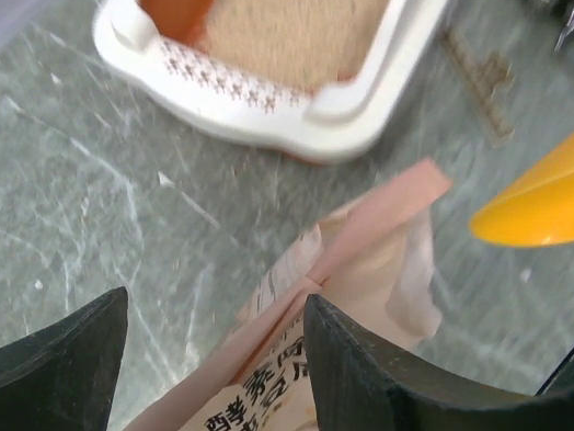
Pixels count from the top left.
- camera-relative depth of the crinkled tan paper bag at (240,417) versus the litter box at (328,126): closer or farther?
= closer
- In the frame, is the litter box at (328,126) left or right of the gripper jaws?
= right
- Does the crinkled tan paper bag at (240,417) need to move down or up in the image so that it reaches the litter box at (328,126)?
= up
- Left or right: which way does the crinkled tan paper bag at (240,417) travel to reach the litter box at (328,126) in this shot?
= right
